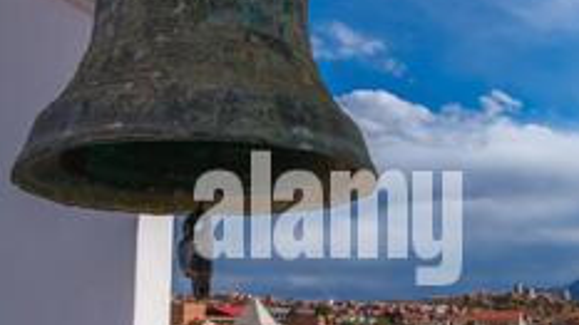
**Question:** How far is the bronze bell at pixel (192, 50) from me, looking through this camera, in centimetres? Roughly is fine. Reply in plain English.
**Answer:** The range from the camera to the bronze bell at pixel (192, 50) is 131 centimetres.

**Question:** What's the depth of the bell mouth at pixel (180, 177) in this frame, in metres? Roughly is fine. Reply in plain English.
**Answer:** Along the camera's viewing axis, the bell mouth at pixel (180, 177) is 1.67 metres out.

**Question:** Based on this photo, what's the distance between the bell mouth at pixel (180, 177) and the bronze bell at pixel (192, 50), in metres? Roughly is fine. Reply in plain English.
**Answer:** A straight line from the bell mouth at pixel (180, 177) to the bronze bell at pixel (192, 50) would be 0.40 metres long.

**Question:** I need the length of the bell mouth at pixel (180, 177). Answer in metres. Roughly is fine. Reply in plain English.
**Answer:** The real-world length of the bell mouth at pixel (180, 177) comes to approximately 0.65 metres.

